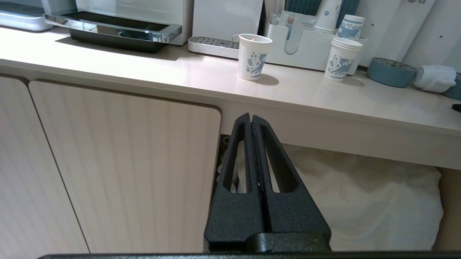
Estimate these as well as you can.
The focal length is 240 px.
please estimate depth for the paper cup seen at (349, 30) Maybe 63.4 cm.
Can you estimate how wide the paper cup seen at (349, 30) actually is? Just about 5.6 cm.
